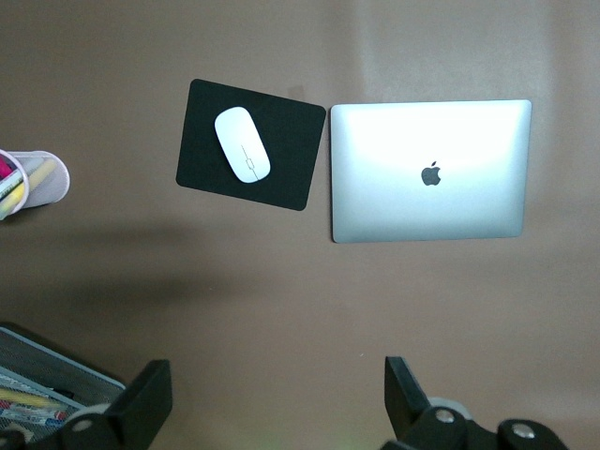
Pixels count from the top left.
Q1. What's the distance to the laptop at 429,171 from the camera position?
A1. I'd say 0.554m.

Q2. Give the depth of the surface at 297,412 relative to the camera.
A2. About 0.642m from the camera.

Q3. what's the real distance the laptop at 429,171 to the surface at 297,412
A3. Approximately 0.470m.

